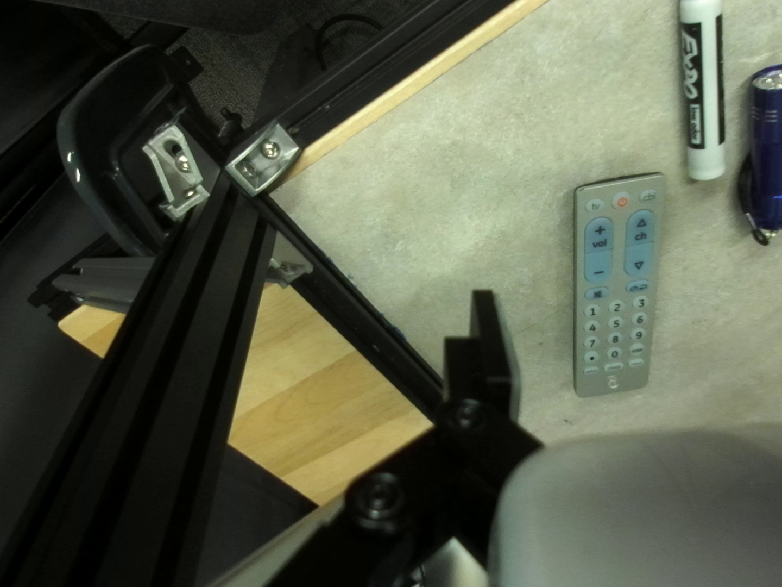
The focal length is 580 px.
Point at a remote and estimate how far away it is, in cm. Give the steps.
Position in the image: (618, 284)
Opposite edges: (574, 284), (656, 285)
Span in pixels = sqrt((656 - 574)^2 + (285 - 284)^2) = 82 px
Physical span: about 4.9 cm
Distance = focal length * physical span / span in pixels = 580 * 4.9 / 82 = 34.7 cm
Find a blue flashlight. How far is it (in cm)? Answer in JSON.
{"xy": [777, 147], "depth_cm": 29.4}
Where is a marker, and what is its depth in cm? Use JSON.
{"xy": [704, 92], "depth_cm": 27.8}
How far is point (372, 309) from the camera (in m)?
0.35
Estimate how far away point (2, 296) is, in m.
0.67
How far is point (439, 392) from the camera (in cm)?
38.6
